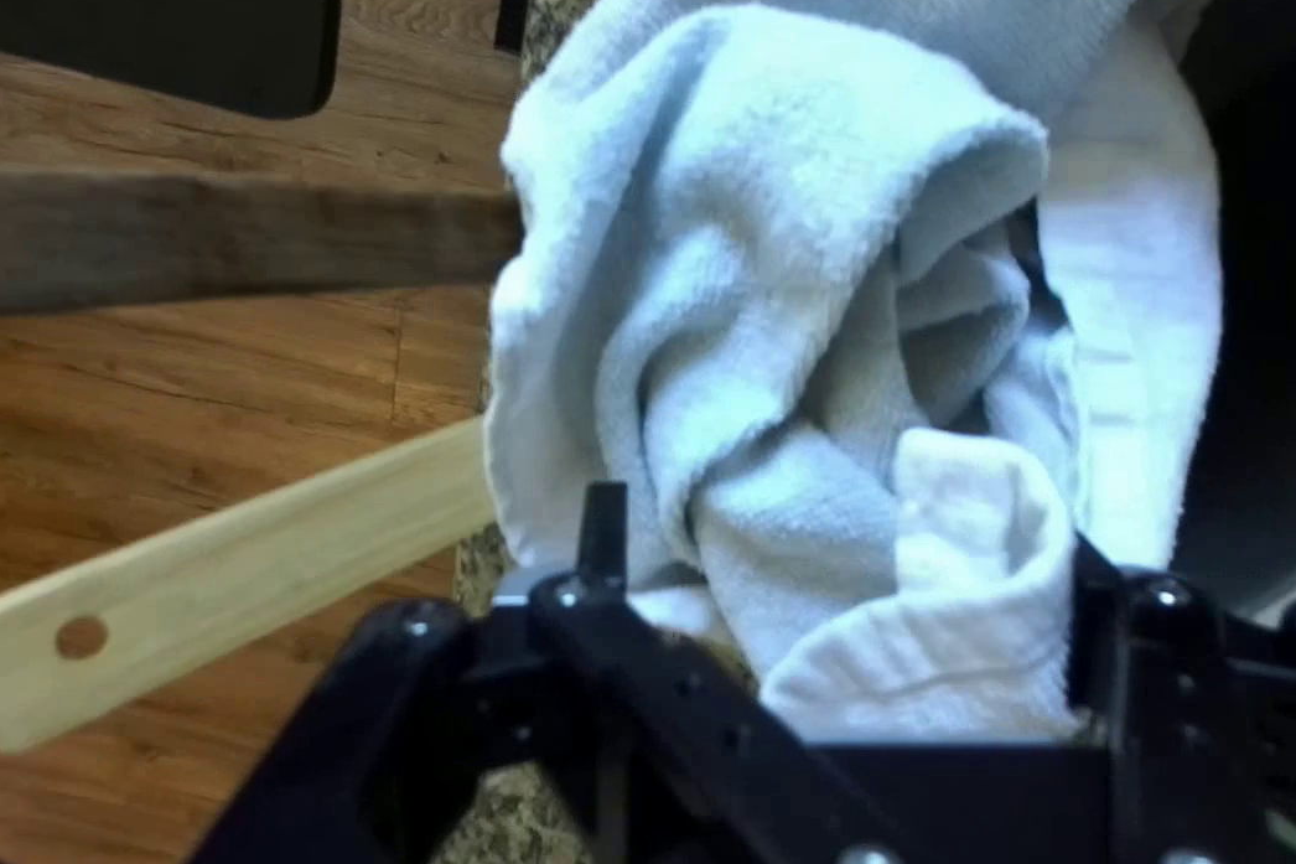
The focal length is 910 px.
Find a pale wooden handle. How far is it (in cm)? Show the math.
Pixel: (221, 579)
Opposite edges: (202, 518), (253, 639)
Apparent span = sqrt((253 - 202)^2 + (639 - 518)^2) = 131 px
True span ≈ 2.4 cm
Distance from the camera = focal length * true span / apparent span = 910 * 2.4 / 131 = 16.7 cm
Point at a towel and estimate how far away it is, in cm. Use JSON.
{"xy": [772, 306], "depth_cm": 14.8}
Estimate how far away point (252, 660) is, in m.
1.576
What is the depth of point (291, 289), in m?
0.162
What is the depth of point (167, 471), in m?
1.453
